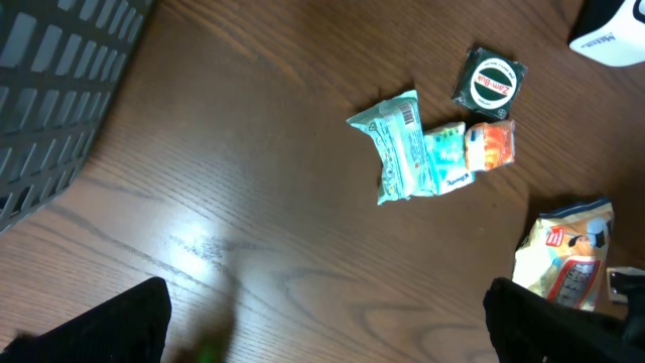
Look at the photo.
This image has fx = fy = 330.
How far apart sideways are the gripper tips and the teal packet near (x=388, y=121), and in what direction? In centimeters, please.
It's 6.7 cm right.
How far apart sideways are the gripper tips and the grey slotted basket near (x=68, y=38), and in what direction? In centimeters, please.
It's 15.8 cm left.
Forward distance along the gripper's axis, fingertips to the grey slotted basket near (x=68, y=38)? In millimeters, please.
Approx. 147 mm.
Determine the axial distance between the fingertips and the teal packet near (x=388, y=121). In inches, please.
Close to 10.5 in.
